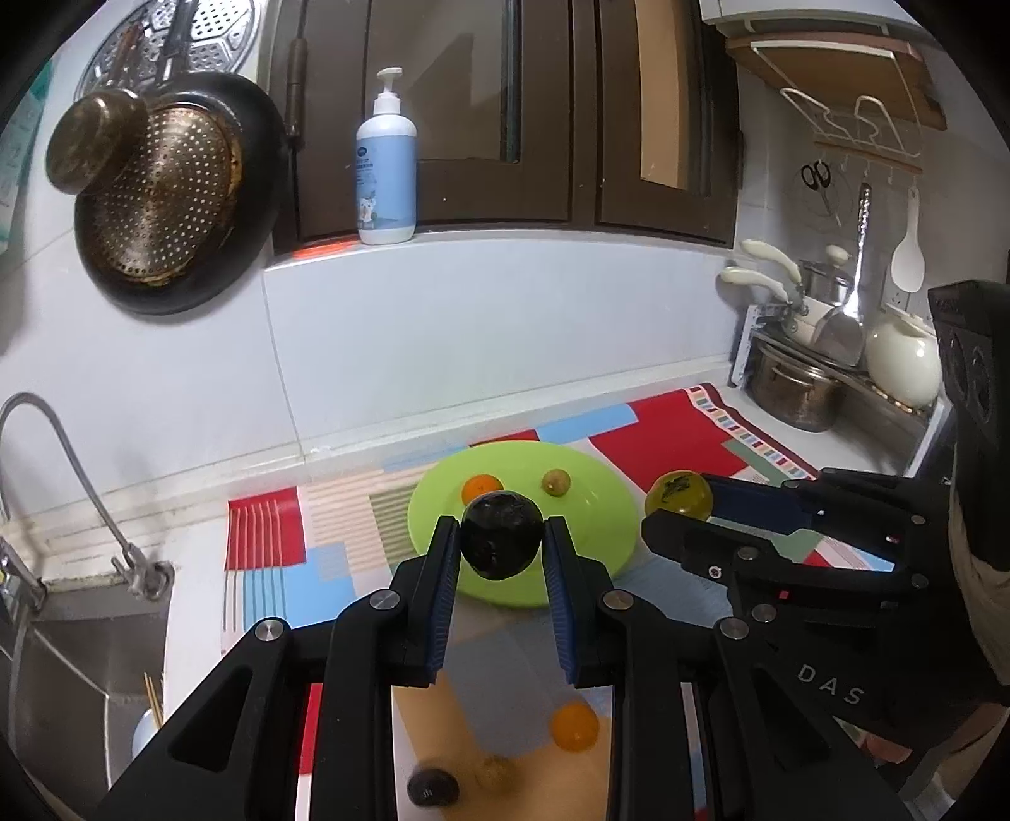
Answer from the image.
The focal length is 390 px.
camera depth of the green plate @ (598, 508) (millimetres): 374
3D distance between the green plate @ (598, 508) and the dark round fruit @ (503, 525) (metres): 0.288
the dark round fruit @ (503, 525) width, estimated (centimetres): 2.4
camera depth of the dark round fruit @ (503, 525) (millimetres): 108
